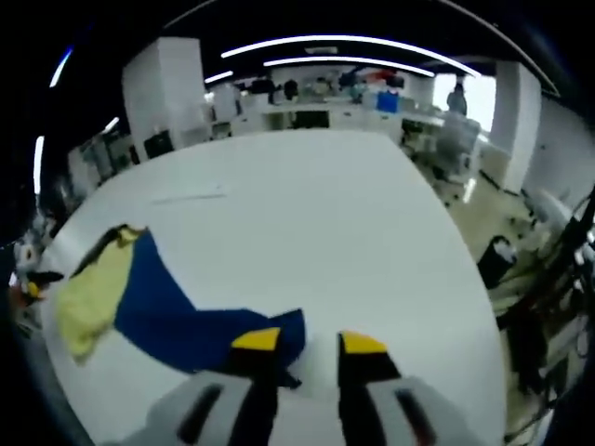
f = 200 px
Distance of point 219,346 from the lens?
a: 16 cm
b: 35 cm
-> a
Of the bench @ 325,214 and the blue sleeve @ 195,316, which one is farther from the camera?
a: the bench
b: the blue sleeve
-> a
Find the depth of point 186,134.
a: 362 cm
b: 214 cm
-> b
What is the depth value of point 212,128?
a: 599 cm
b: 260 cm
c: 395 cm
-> b
